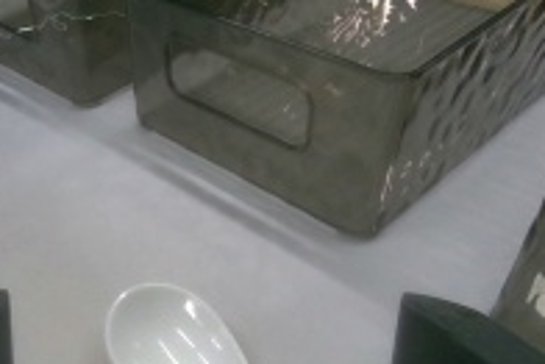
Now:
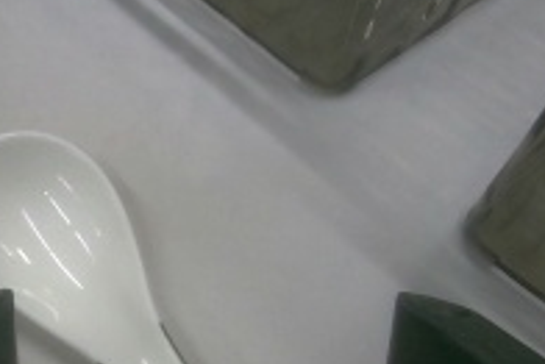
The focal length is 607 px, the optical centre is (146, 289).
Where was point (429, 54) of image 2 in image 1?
[430, 205]
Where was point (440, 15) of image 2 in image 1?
[432, 178]
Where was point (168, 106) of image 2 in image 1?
[241, 260]
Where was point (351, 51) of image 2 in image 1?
[376, 208]
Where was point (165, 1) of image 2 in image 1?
[222, 186]
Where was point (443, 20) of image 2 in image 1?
[435, 181]
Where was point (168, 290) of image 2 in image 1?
out of view
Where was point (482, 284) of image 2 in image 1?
out of view
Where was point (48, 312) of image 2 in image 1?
out of view
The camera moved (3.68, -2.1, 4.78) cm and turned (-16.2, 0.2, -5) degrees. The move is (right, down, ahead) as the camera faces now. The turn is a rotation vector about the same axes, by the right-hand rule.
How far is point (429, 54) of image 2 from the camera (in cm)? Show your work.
In image 1: (430, 205)
Lens distortion: small
Without the rotation = (430, 205) rotated by (16.2, -0.2, 5) degrees = (464, 47)
Parallax in x = 464 - 429 = 35 px
Pixels from centre = 464 - 146 = 318 px
Depth = (focal length × move right - pixels from centre × move ahead) / parallax = (607 × 3.68 - 318 × 4.78) / 35 = (2233.76 - 1520.04) / 35 = 713.72 / 35 = 20.4 cm
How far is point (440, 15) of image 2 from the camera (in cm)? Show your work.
In image 1: (432, 178)
Lens distortion: small
Without the rotation = (432, 178) rotated by (16.2, -0.2, 5) degrees = (473, 15)
Parallax in x = 473 - 440 = 33 px
Pixels from centre = 473 - 146 = 327 px
Depth = (focal length × move right - pixels from centre × move ahead) / parallax = (607 × 3.68 - 327 × 4.78) / 33 = (2233.76 - 1563.06) / 33 = 670.7 / 33 = 20.3 cm
